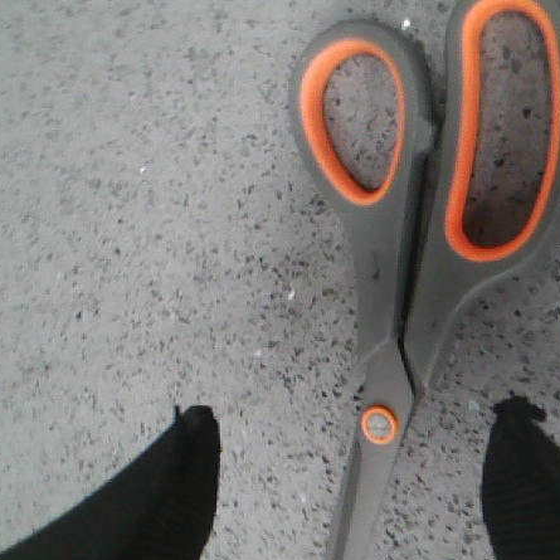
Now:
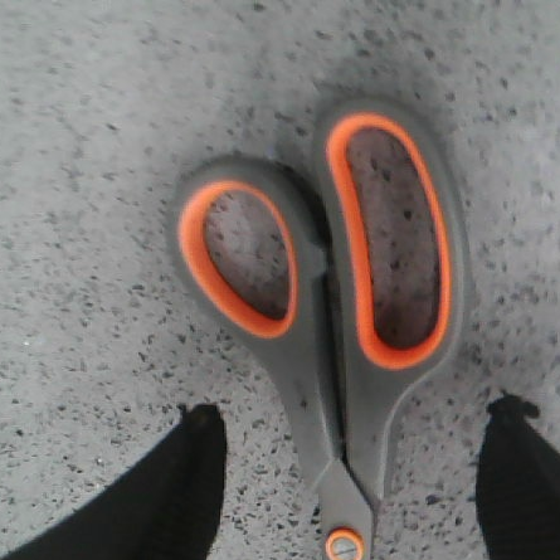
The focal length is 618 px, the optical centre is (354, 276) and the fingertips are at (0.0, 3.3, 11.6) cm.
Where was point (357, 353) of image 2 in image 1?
[440, 234]
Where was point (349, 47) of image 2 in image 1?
out of view
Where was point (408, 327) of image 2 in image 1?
[495, 229]
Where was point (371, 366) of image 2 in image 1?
[450, 252]
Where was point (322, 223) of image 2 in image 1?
[439, 104]
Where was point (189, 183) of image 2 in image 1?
[322, 38]
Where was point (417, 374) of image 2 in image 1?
[492, 272]
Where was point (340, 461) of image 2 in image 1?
[396, 342]
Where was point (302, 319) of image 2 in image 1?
[395, 192]
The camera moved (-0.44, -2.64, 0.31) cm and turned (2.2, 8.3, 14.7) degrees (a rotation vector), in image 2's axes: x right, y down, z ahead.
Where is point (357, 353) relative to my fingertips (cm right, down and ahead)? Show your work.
Same point in image 1: (440, 234)
Lens distortion: small
Corrected for the turn = (440, 234) rotated by (-2.2, -8.3, -14.7) degrees = (341, 249)
Shift in y = 249 - 353 = -104 px
Pixels from centre = 249 - 276 = -27 px
Depth = (focal length * move down - pixels from centre * move ahead) / shift = (618 * (-2.64) - (-27) * 0.31) / (-104) = (-1631.52 - (-8.37)) / (-104) = -1623.15 / (-104) = 15.6 cm
Right of the camera = (x - centre x) * depth / focal length = (357 - 354) * 15.6 / 618 = 0.1 cm
Down from the camera = (y - centre y) * depth / focal length = (353 - 276) * 15.6 / 618 = 1.9 cm
Offset = (right, down, depth) - fingertips = (0.1, 1.9, 15.6) - (0.0, 3.3, 11.6) = (0.1, -1.4, 4.0) cm
If I closed now, would that point be between the fingertips? no
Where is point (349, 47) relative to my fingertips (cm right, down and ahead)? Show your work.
Same point in image 1: out of view, so can't triangulate
Depth ≈ 15.7 cm
Right of the camera = (x - centre x) * depth / focal length = (349 - 354) * 15.7 / 618 = -0.1 cm
Down from the camera = (y - centre y) * depth / focal length = (47 - 276) * 15.7 / 618 = -5.8 cm
Offset = (right, down, depth) - fingertips = (-0.1, -5.8, 15.7) - (0.0, 3.3, 11.6) = (-0.1, -9.1, 4.1) cm
If I closed now, would that point be between the fingertips? no
